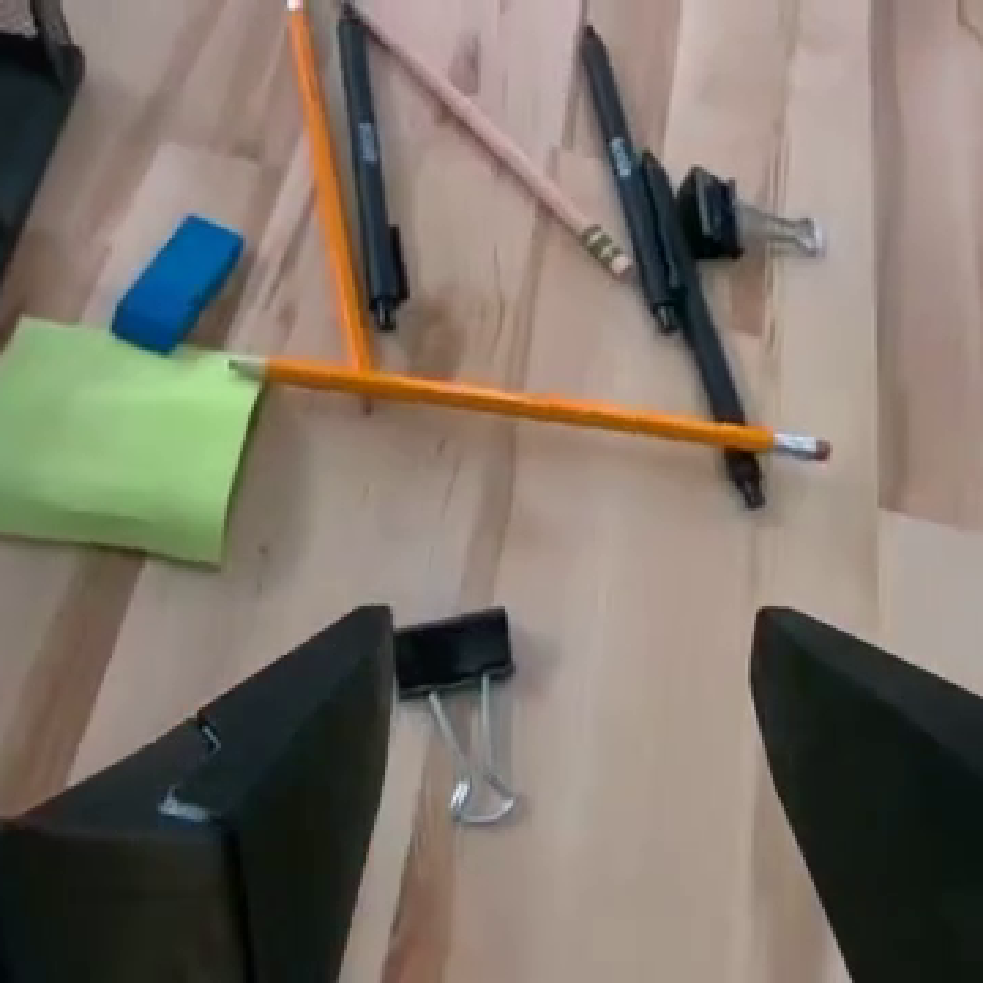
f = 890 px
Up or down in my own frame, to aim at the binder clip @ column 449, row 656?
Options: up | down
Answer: down
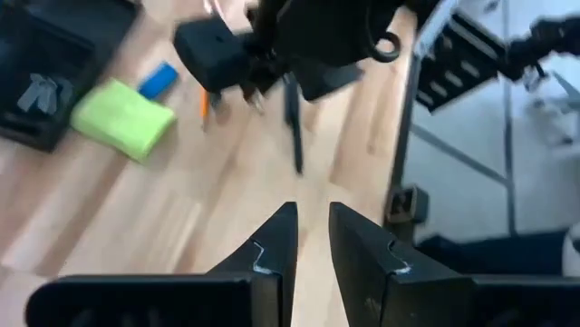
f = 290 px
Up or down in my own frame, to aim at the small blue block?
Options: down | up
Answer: up
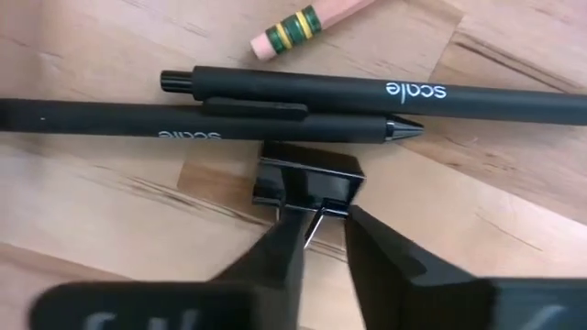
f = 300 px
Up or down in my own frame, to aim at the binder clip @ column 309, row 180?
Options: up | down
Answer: up
